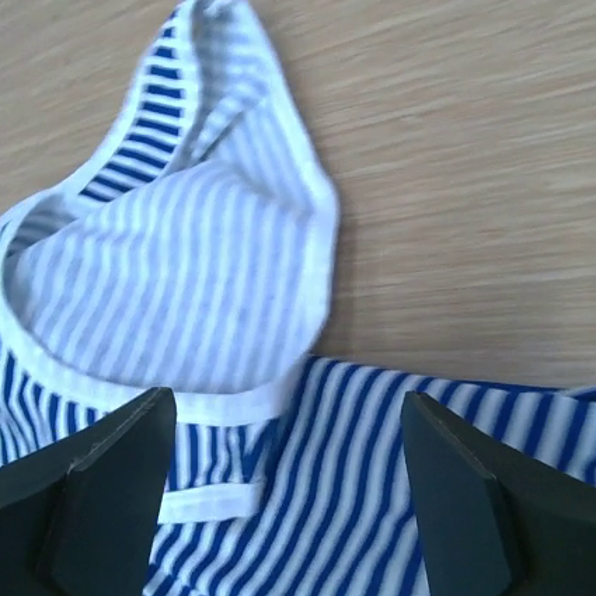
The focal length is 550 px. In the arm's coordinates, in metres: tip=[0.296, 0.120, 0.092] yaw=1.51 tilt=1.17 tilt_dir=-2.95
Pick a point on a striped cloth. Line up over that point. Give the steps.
Striped cloth: pixel (310, 585)
Where the gripper would land: (367, 417)
Error right in the image ≈ -0.021 m
Error up in the image ≈ -0.058 m
Image right, in the arm's axes = (cos(yaw), sin(yaw)) = (cos(1.51), sin(1.51)) = (0.061, 0.998)
Image up, in the arm's axes = (-sin(yaw), cos(yaw)) = (-0.998, 0.061)
Move = error right × image right + error up × image up = -0.021 × (0.061, 0.998) + (-0.058) × (-0.998, 0.061) = (0.057, -0.024) m
New position = tip + move = (0.296, 0.120) + (0.057, -0.024) = (0.353, 0.096) m
Distance to move = √(0.057² + (-0.024)²) = 0.062 m
Lined up to begin with (within 0.02 m)? 0.062 ≥ 0.02, so no
